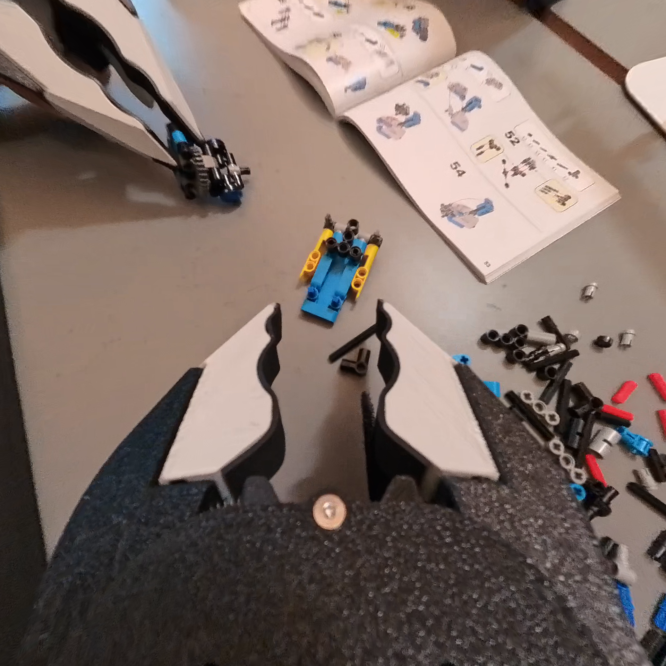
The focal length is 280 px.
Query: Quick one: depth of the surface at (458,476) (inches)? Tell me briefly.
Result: 2.4in or so.
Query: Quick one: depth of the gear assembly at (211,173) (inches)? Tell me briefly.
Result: Somewhere near 7.5in.
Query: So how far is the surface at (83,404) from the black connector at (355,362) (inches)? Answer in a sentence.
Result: My estimate is 6.5in.
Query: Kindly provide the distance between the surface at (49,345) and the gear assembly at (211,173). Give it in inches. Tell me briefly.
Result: Best guess: 6.0in.
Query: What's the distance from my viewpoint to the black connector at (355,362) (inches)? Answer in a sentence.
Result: Its depth is about 6.6in.
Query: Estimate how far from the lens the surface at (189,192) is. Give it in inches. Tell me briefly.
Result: Roughly 7.9in from the viewpoint.
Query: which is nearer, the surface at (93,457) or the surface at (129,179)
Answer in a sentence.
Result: It looks like the surface at (93,457) is nearer.
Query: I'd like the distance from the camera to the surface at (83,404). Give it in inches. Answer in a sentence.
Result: I'd say 6.6in.
